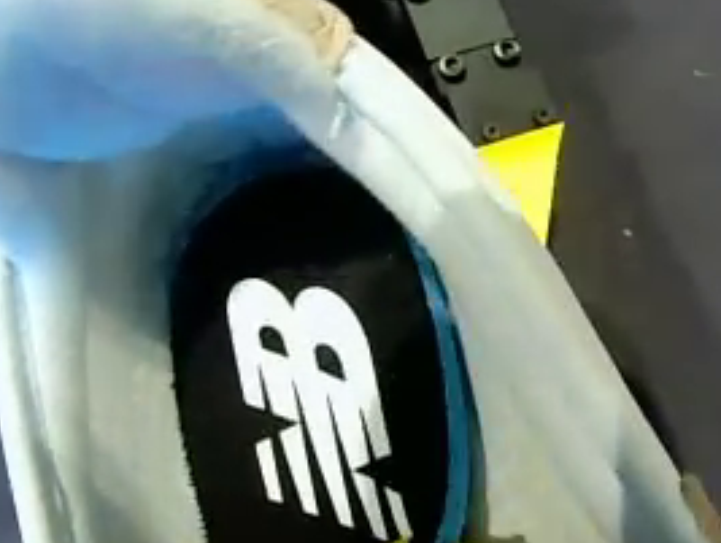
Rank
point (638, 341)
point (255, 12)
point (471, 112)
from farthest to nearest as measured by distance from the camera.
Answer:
1. point (638, 341)
2. point (471, 112)
3. point (255, 12)

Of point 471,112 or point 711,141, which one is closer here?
point 471,112

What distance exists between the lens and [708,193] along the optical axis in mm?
135

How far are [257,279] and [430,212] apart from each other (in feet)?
0.208

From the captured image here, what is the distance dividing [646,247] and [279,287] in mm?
94

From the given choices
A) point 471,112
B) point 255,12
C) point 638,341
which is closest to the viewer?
point 255,12

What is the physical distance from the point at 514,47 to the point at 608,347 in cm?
7.7

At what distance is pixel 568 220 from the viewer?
0.144 meters

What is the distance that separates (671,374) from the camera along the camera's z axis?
12.7 centimetres

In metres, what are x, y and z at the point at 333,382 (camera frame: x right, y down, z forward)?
(-0.006, 0.024, 0.121)

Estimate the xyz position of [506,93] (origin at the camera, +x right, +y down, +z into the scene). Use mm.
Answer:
(28, -36, 106)

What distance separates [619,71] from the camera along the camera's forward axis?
0.493 ft

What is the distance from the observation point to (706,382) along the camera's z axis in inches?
4.87

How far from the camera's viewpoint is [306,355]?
4.85 inches

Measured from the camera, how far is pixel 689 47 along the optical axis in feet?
0.481

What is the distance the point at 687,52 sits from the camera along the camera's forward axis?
0.146 meters

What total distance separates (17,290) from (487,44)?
97mm

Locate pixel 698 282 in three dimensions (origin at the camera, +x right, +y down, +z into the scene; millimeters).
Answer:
(88, 1, 130)

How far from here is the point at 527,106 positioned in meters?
0.104

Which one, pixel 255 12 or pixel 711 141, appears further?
pixel 711 141

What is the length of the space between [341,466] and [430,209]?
0.223ft

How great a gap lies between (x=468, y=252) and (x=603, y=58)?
116mm
